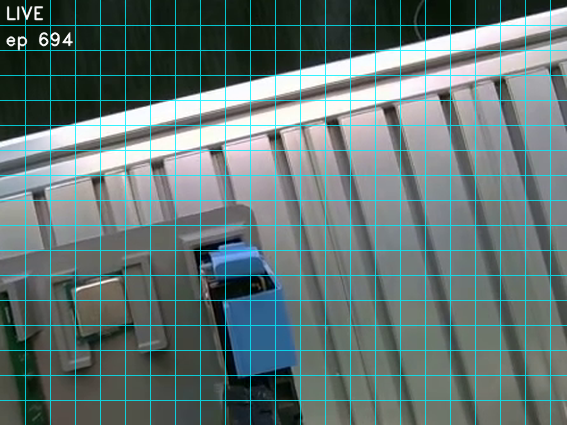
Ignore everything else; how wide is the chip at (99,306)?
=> About 32 millimeters, judging by the image.
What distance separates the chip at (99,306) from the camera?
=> Roughly 305 millimeters from the viewpoint.
